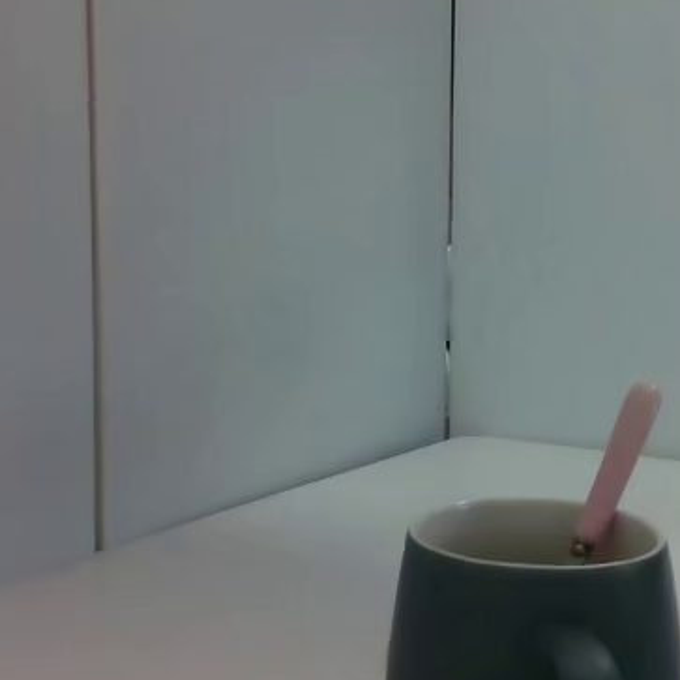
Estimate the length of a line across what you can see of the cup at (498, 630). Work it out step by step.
Actual size ≈ 8.1 cm
Endpoints: (394, 630), (679, 630)
Size in pixels = 679 − 394 = 285 px
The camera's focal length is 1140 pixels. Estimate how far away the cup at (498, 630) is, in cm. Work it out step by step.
Depth = focal length × actual size ÷ size in pixels = 1140 × 8.1 ÷ 285 = 32.4 cm
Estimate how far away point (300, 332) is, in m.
0.793
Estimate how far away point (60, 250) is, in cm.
60.4
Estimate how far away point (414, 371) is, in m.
0.931
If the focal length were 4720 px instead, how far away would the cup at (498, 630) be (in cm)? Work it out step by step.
Depth = focal length × actual size ÷ size in pixels = 4720 × 8.1 ÷ 285 = 134.1 cm
